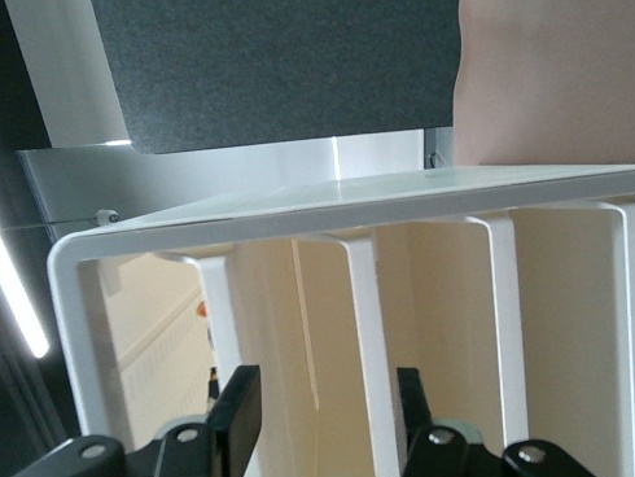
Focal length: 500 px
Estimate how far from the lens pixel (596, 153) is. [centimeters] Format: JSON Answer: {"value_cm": 30.1}
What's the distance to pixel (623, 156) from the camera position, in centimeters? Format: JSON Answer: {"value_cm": 27.2}
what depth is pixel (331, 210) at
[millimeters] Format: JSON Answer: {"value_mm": 219}
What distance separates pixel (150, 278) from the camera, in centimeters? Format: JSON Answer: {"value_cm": 30.7}
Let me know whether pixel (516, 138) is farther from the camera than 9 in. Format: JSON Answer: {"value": true}
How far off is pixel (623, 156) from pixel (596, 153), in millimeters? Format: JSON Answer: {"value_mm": 29}
